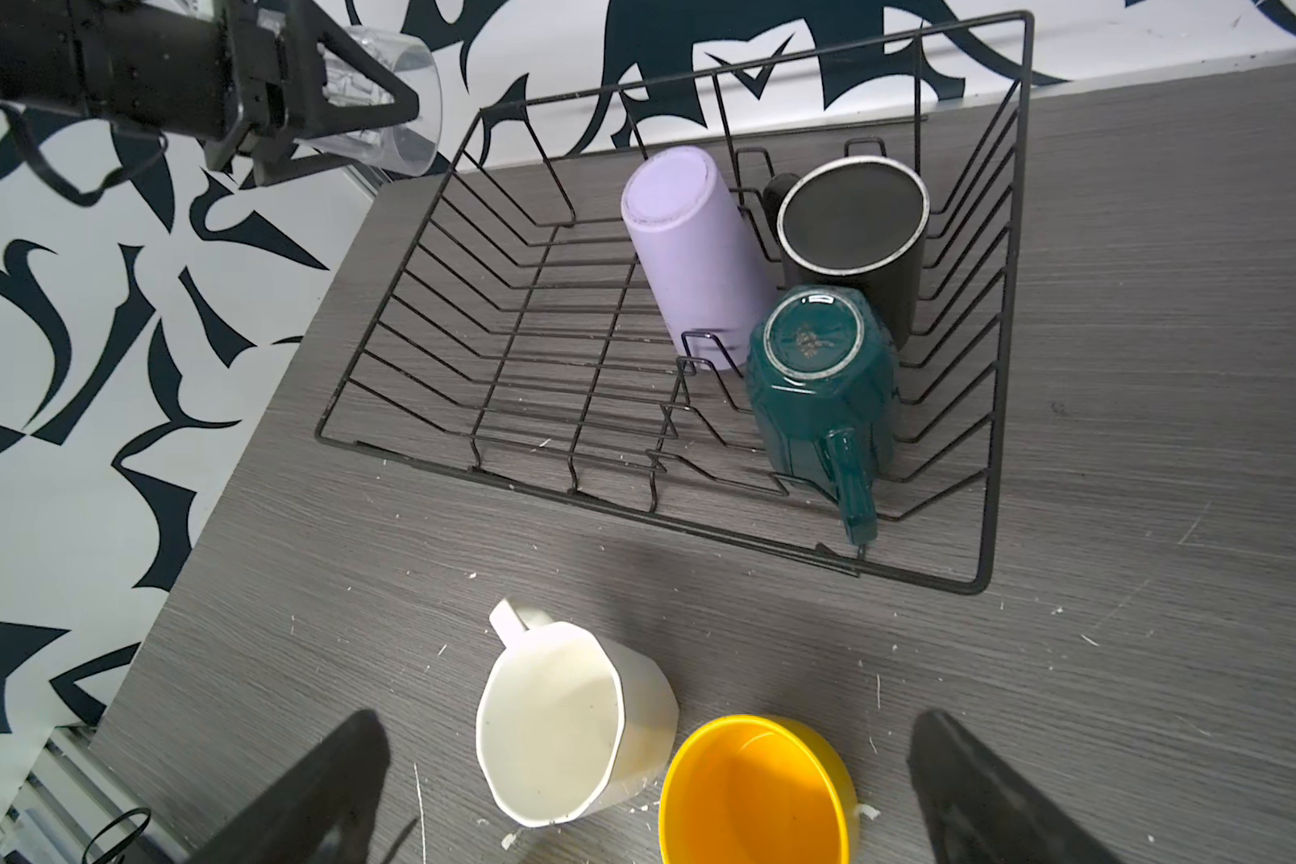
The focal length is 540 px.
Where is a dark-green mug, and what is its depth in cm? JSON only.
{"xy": [822, 349], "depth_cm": 25.4}
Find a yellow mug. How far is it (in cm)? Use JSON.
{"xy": [758, 809], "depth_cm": 30.9}
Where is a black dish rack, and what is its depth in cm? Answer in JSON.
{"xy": [516, 379], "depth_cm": 52.0}
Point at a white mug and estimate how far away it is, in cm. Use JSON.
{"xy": [580, 712], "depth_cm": 34.2}
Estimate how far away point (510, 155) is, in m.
0.686
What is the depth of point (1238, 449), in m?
0.296
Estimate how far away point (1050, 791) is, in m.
0.269
